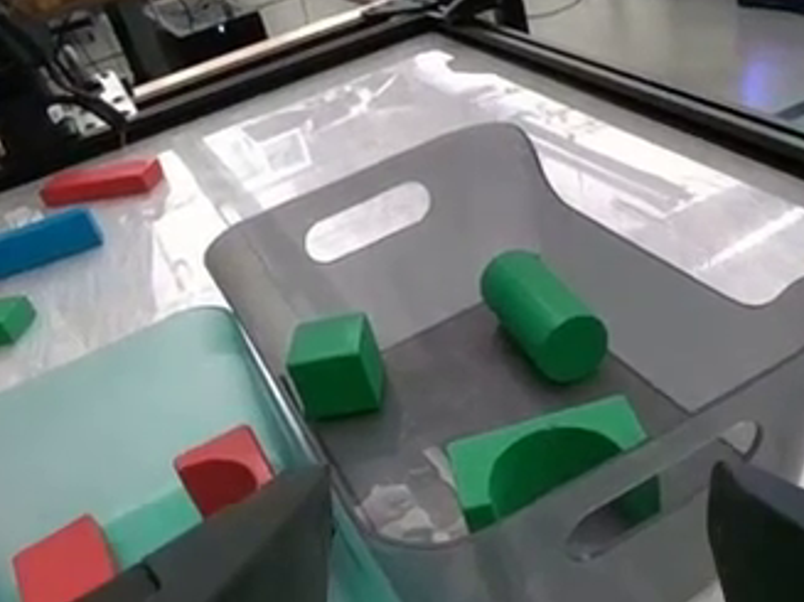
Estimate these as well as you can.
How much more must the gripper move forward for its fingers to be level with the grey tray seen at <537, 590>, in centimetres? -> 6.3 centimetres
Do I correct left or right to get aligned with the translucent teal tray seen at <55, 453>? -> Left
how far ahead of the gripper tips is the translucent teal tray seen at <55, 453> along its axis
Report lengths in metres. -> 0.163 metres
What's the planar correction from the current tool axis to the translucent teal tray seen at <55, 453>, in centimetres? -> Left: 15.7 centimetres / down: 8.1 centimetres
